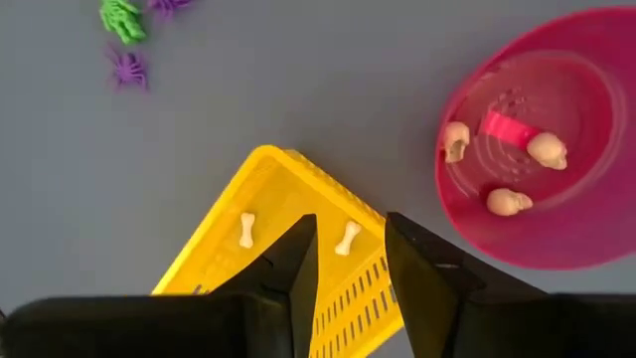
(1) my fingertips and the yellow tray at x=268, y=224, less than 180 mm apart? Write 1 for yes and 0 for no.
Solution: 1
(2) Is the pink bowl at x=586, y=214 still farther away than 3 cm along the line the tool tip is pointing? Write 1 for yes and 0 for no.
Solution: 1
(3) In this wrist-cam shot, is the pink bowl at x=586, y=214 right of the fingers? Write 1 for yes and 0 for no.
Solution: 1
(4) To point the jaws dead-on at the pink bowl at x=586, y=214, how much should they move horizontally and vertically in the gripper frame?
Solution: right: 136 mm / down: 25 mm
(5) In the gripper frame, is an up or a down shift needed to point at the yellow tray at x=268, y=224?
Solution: down
